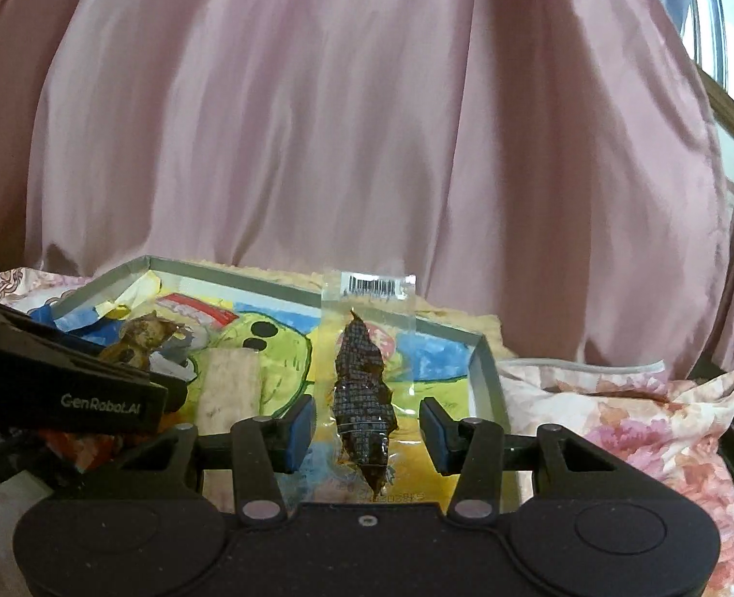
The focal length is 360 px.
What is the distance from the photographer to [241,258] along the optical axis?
0.45 metres

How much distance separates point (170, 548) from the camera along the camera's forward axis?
1.54 inches

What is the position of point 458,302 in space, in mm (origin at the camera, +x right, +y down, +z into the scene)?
(115, 5, 446)

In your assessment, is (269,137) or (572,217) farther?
(269,137)

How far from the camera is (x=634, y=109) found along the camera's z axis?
0.661ft

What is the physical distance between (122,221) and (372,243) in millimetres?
344

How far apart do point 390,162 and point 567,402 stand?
289 millimetres

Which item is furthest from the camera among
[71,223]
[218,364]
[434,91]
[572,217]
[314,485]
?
[71,223]

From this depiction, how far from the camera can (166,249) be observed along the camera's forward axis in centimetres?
44.7

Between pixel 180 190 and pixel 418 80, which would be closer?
pixel 418 80

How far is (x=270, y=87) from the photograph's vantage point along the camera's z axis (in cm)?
35.1

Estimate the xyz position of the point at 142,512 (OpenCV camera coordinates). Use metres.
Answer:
(-0.039, 0.037, 0.046)

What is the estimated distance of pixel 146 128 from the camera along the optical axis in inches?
14.47

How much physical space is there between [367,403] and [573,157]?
300mm

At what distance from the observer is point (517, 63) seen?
33.6cm

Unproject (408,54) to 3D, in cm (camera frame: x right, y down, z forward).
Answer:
(4.2, -25.1, 30.9)

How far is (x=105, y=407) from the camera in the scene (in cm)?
8.7

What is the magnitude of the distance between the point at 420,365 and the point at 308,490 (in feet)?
0.53

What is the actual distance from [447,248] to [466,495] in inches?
14.95

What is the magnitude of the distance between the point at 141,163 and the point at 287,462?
46.2 centimetres

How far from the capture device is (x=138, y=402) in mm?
101

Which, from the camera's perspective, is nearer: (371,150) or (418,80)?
(418,80)

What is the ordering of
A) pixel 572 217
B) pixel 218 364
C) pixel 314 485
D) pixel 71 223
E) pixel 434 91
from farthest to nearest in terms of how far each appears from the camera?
pixel 71 223, pixel 434 91, pixel 572 217, pixel 218 364, pixel 314 485
